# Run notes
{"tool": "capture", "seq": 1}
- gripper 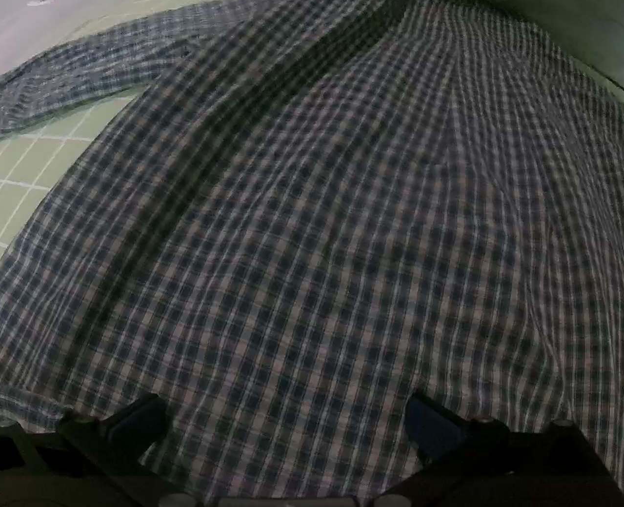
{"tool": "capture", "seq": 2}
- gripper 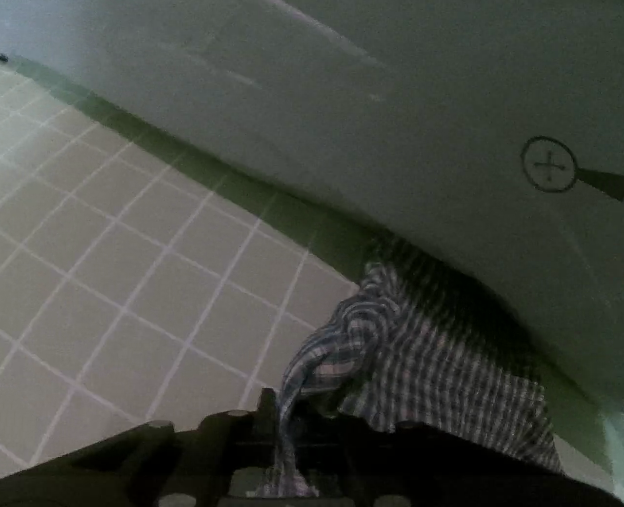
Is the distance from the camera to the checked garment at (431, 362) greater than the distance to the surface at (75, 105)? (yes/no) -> No.
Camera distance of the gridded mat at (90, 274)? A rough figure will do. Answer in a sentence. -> Relative to the camera, the gridded mat at (90, 274) sits at a depth of 7 inches.
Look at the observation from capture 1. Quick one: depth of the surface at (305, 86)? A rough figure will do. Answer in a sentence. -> Measured from the camera, the surface at (305, 86) is 9 inches away.
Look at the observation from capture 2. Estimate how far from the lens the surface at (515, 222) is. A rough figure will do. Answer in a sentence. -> The depth at the surface at (515, 222) is 6 inches.
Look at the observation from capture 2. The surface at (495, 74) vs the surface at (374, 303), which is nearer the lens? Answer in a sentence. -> Looking at the surface at (495, 74) and the surface at (374, 303), what sits nearer the lens is the surface at (495, 74).
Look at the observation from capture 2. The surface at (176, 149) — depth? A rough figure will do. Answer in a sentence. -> From where the picture was taken, the surface at (176, 149) is about 10 inches away.
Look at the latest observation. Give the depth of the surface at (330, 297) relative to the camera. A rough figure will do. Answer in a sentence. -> The depth of the surface at (330, 297) is 9 inches.
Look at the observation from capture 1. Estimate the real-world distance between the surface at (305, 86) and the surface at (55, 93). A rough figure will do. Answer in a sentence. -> distance from the surface at (305, 86) to the surface at (55, 93) is roughly 8 inches
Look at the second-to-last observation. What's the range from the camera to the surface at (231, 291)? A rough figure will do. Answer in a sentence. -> Measured from the camera, the surface at (231, 291) is 6 inches away.
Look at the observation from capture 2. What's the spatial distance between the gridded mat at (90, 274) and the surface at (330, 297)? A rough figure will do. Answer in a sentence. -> Between the gridded mat at (90, 274) and the surface at (330, 297), the distance is 6 inches.
